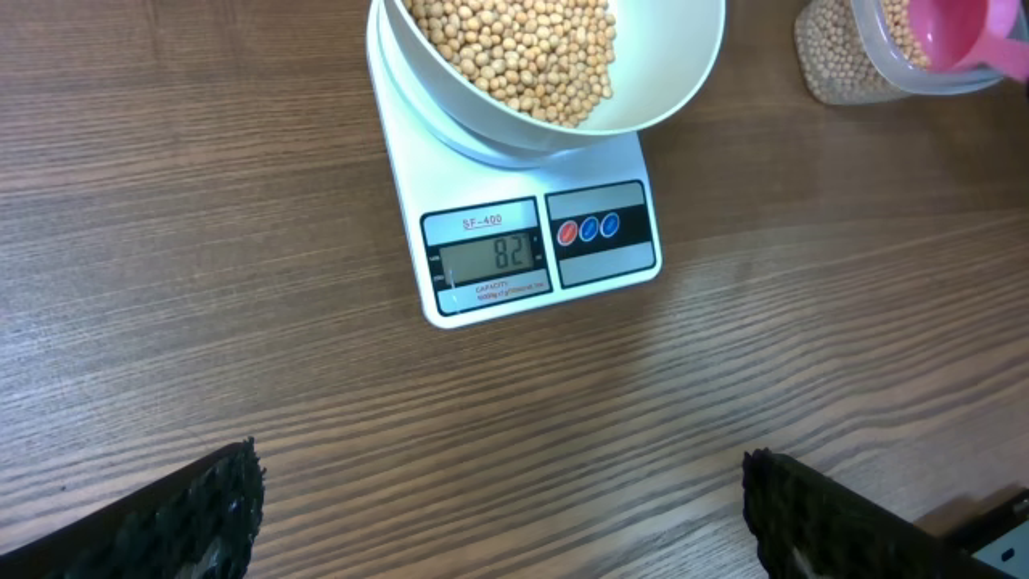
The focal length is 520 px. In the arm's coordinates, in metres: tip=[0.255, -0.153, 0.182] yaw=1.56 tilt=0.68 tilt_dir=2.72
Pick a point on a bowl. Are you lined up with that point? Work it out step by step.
Bowl: at (669, 29)
Where the gripper would land if it went straight down: (402, 406)
Offset right in the image ≈ 0.123 m
Offset up in the image ≈ 0.200 m
Image right, in the arm's axes = (cos(yaw), sin(yaw)) = (cos(1.56), sin(1.56)) = (0.011, 1.000)
Image up, in the arm's axes = (-sin(yaw), cos(yaw)) = (-1.000, 0.011)
Move = offset right × image right + offset up × image up = 0.123 × (0.011, 1.000) + 0.200 × (-1.000, 0.011) = (-0.199, 0.125) m
Target = tip + move = (0.255, -0.153) + (-0.199, 0.125) = (0.056, -0.028) m
Distance to move = √((-0.199)² + 0.125²) = 0.235 m
Lined up (within 0.02 m)? 0.235 ≥ 0.02, so no
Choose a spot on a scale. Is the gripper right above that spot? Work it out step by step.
Scale: at (531, 224)
Where the gripper would land if it went straight down: (402, 406)
Offset right in the image ≈ 0.065 m
Offset up in the image ≈ 0.101 m
Image right, in the arm's axes = (cos(yaw), sin(yaw)) = (cos(1.56), sin(1.56)) = (0.011, 1.000)
Image up, in the arm's axes = (-sin(yaw), cos(yaw)) = (-1.000, 0.011)
Move = offset right × image right + offset up × image up = 0.065 × (0.011, 1.000) + 0.101 × (-1.000, 0.011) = (-0.100, 0.066) m
Target = tip + move = (0.255, -0.153) + (-0.100, 0.066) = (0.155, -0.087) m
Distance to move = √((-0.100)² + 0.066²) = 0.120 m
Lined up (within 0.02 m)? 0.120 ≥ 0.02, so no
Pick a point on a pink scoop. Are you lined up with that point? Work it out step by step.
Pink scoop: at (959, 26)
Where the gripper would land if it went straight down: (402, 406)
Offset right in the image ≈ 0.346 m
Offset up in the image ≈ 0.250 m
Image right, in the arm's axes = (cos(yaw), sin(yaw)) = (cos(1.56), sin(1.56)) = (0.011, 1.000)
Image up, in the arm's axes = (-sin(yaw), cos(yaw)) = (-1.000, 0.011)
Move = offset right × image right + offset up × image up = 0.346 × (0.011, 1.000) + 0.250 × (-1.000, 0.011) = (-0.246, 0.349) m
Target = tip + move = (0.255, -0.153) + (-0.246, 0.349) = (0.009, 0.196) m
Distance to move = √((-0.246)² + 0.349²) = 0.427 m
Lined up (within 0.02 m)? 0.427 ≥ 0.02, so no
